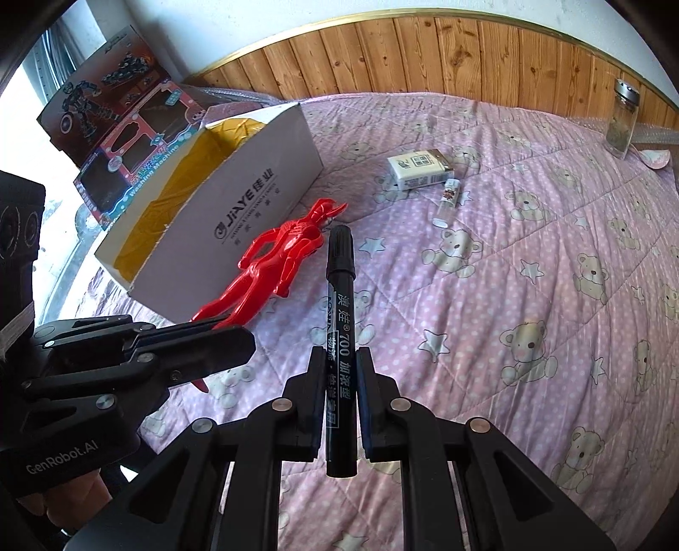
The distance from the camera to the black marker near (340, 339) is 5 inches.
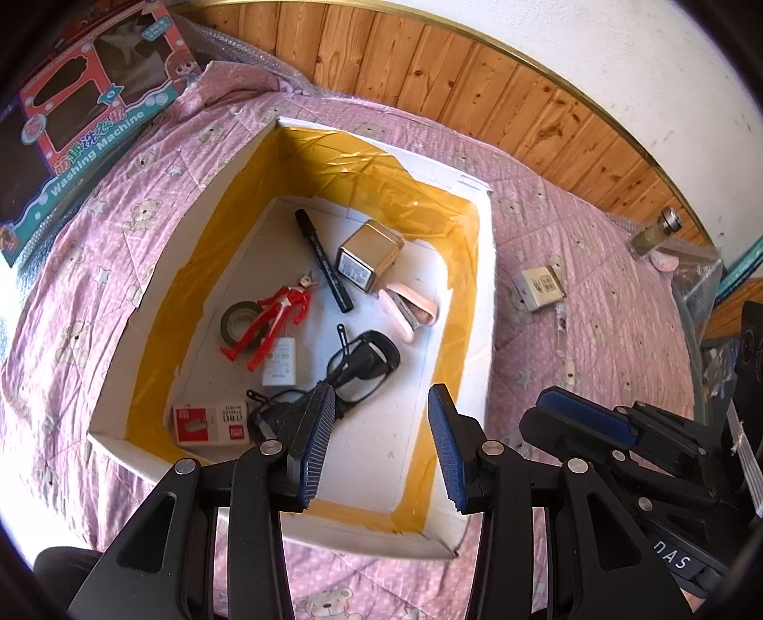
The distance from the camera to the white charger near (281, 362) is 9 inches.
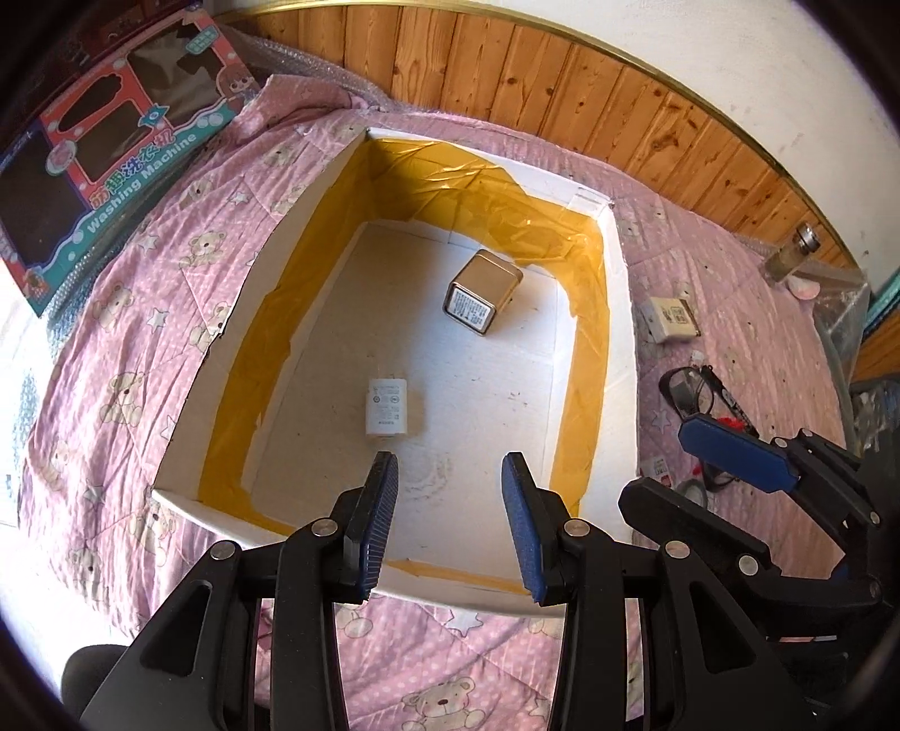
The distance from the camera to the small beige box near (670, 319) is 13 inches.
